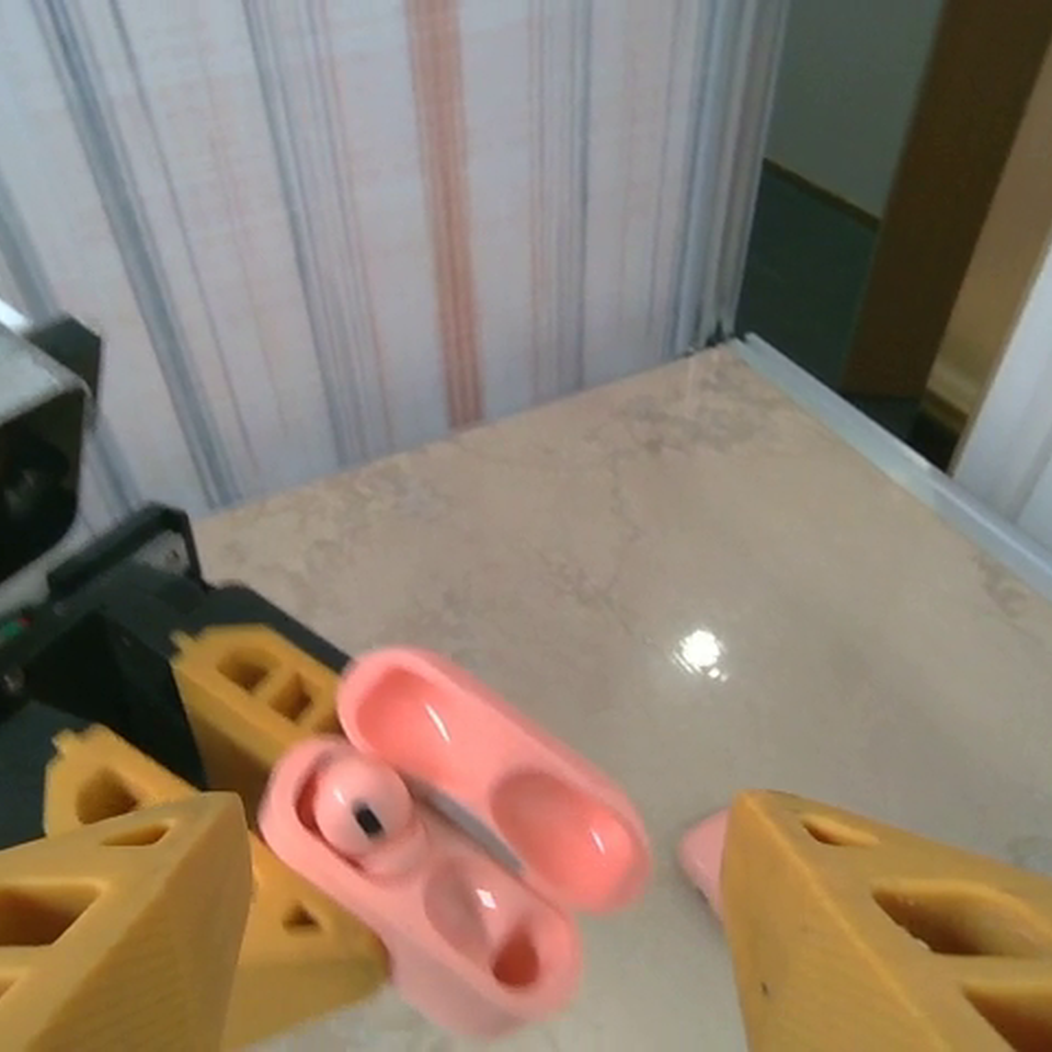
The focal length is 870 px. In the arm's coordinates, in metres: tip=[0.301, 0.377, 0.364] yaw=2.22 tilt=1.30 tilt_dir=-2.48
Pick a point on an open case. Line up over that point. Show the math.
Open case: pixel (465, 877)
Spot straight below the gripper: (499, 1021)
Error right in the picture ≈ -0.005 m
Error up in the picture ≈ 0.020 m
Picture right, in the arm's axes = (cos(yaw), sin(yaw)) = (cos(2.22), sin(2.22)) = (-0.605, 0.797)
Picture up, in the arm's axes = (-sin(yaw), cos(yaw)) = (-0.797, -0.605)
Move = error right · picture right + error up · picture up = -0.005 · (-0.605, 0.797) + 0.020 · (-0.797, -0.605) = (-0.013, -0.016) m
Target = tip + move = (0.301, 0.377) + (-0.013, -0.016) = (0.288, 0.361) m
Length of the move = √((-0.013)² + (-0.016)²) = 0.021 m
Lined up before the move (within 0.02 m)? 0.021 ≥ 0.02, so no
